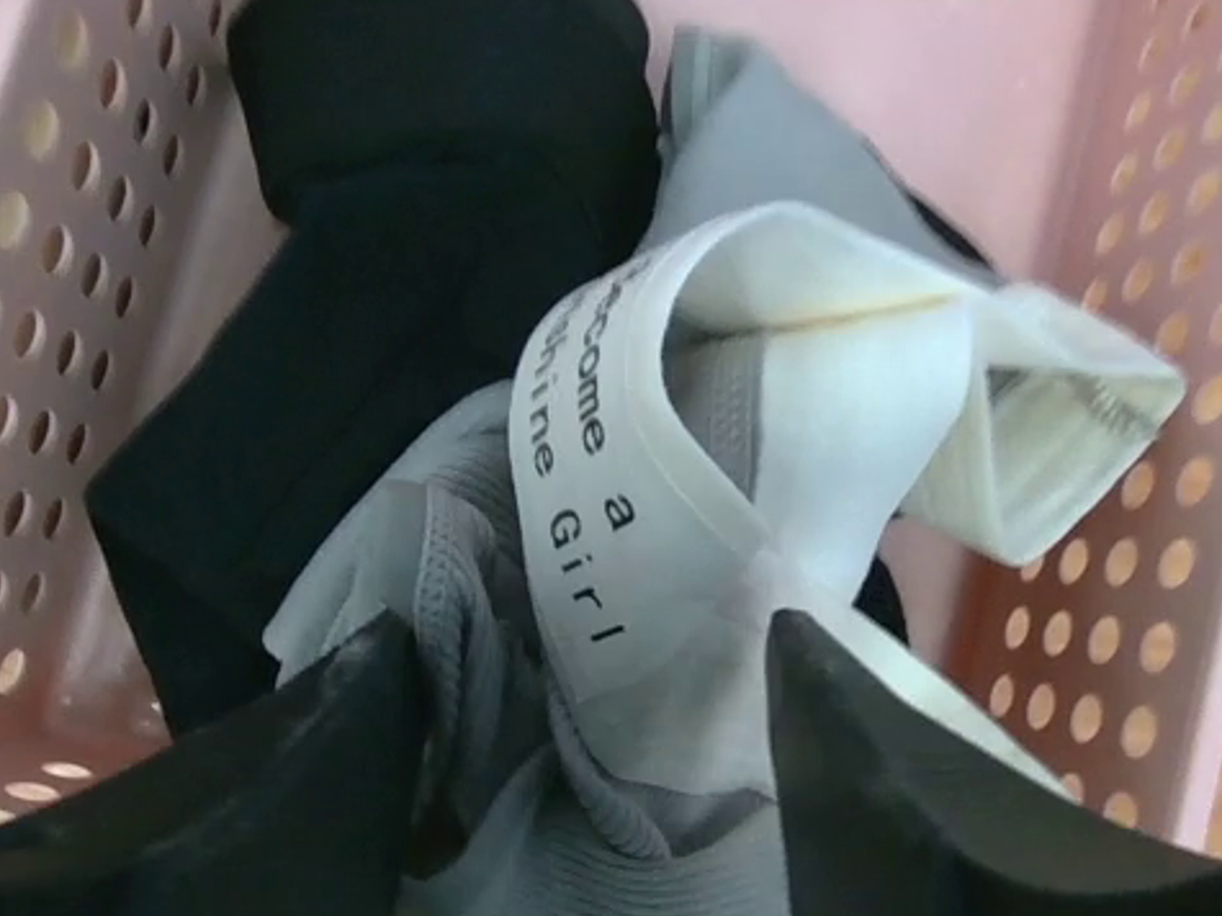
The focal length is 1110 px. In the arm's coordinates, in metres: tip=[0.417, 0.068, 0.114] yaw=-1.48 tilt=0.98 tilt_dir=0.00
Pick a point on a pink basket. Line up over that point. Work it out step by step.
Pink basket: pixel (1089, 47)
Spot straight below the gripper: (599, 638)
Error right in the image ≈ 0.125 m
Error up in the image ≈ 0.140 m
Image right, in the arm's axes = (cos(yaw), sin(yaw)) = (cos(-1.48), sin(-1.48)) = (0.091, -0.996)
Image up, in the arm's axes = (-sin(yaw), cos(yaw)) = (0.996, 0.091)
Move = error right × image right + error up × image up = 0.125 × (0.091, -0.996) + 0.140 × (0.996, 0.091) = (0.151, -0.112) m
Goal = tip + move = (0.417, 0.068) + (0.151, -0.112) = (0.568, -0.044) m
Length of the move = √(0.151² + (-0.112)²) = 0.188 m
Lined up already (within 0.02 m)? 0.188 ≥ 0.02, so no
